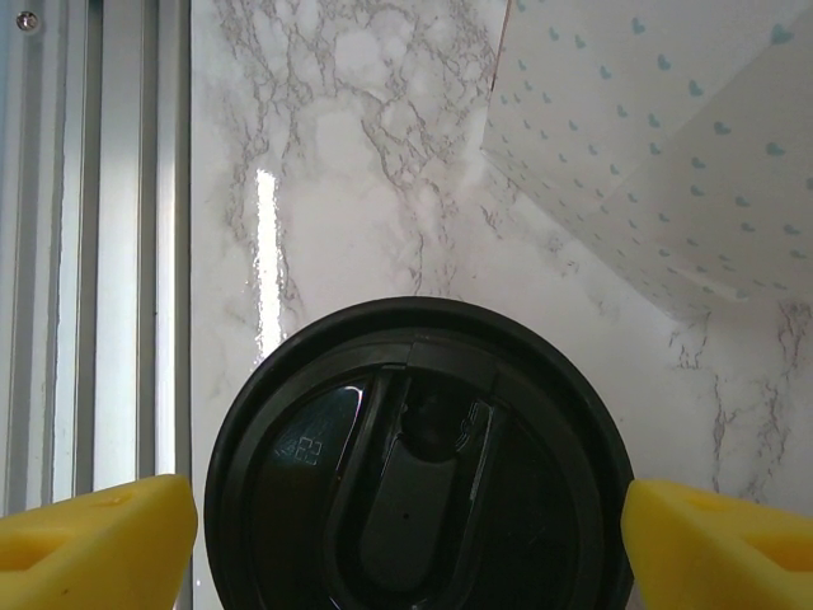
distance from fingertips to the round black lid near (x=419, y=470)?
10 mm.

